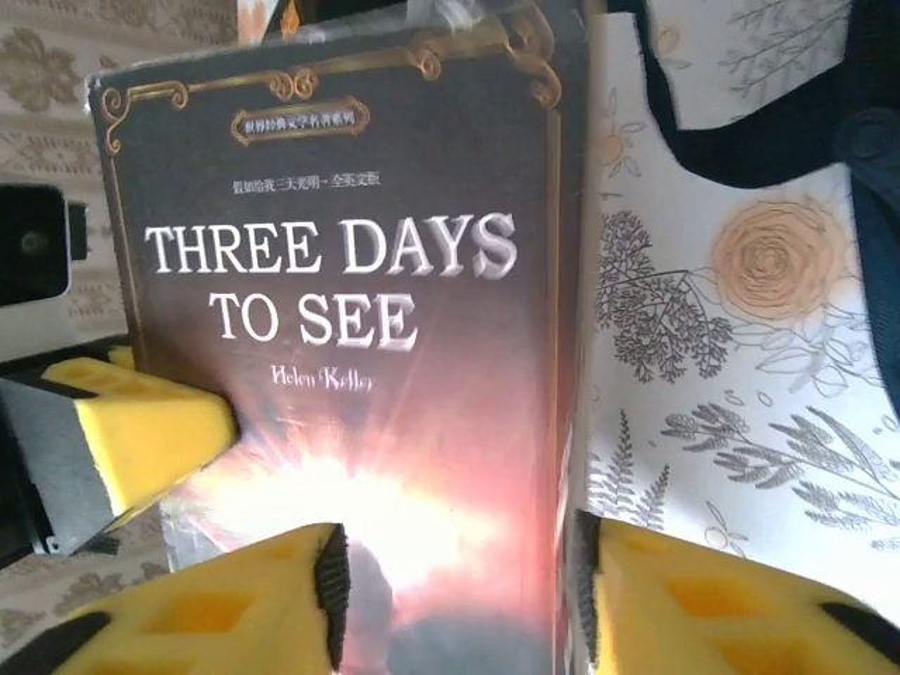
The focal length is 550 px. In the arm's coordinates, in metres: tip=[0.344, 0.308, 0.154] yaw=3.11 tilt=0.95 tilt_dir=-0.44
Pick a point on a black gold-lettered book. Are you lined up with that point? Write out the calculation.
Black gold-lettered book: pixel (348, 214)
Spot straight below the gripper: (791, 410)
Offset right in the picture ≈ -0.053 m
Offset up in the picture ≈ 0.061 m
Picture right, in the arm's axes = (cos(yaw), sin(yaw)) = (cos(3.11), sin(3.11)) = (-1.000, 0.032)
Picture up, in the arm's axes = (-sin(yaw), cos(yaw)) = (-0.032, -1.000)
Move = offset right × picture right + offset up × picture up = -0.053 × (-1.000, 0.032) + 0.061 × (-0.032, -1.000) = (0.051, -0.063) m
New position = tip + move = (0.344, 0.308) + (0.051, -0.063) = (0.395, 0.245) m
Length of the move = √(0.051² + (-0.063)²) = 0.081 m
Lined up (within 0.02 m)? 0.081 ≥ 0.02, so no
